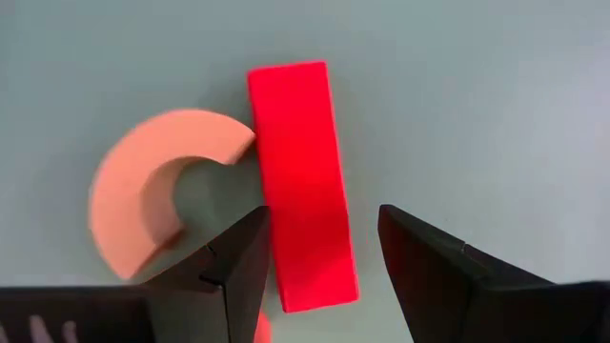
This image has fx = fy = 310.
In camera coordinates, the point at (275,143) has a depth of 10.2 centimeters.
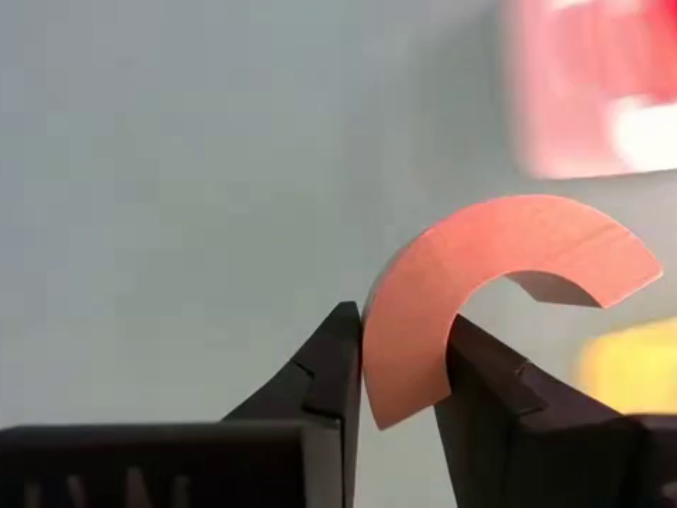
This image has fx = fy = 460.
In camera coordinates, the point at (406,411) has a depth of 8.4 centimeters.
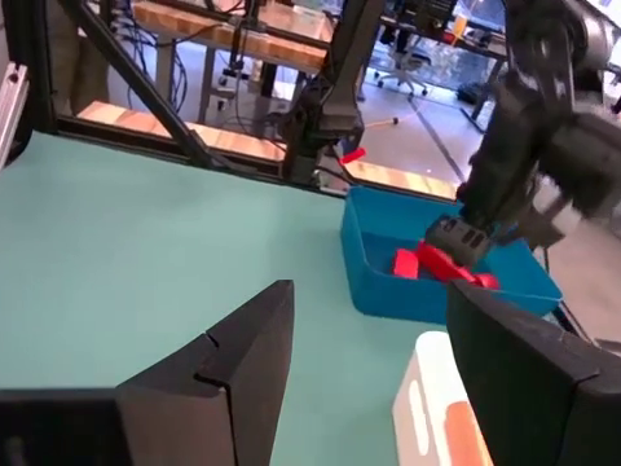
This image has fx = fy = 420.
In camera coordinates, the point at (29,339) has a depth of 35.8 centimeters.
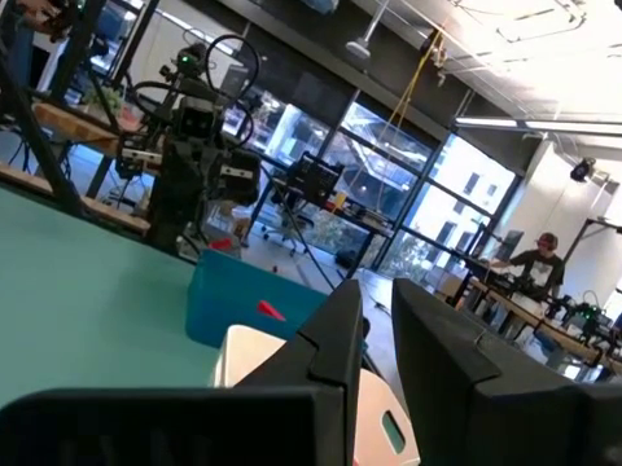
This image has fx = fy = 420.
In camera coordinates, the point at (329,379) has a depth of 5.9 centimeters.
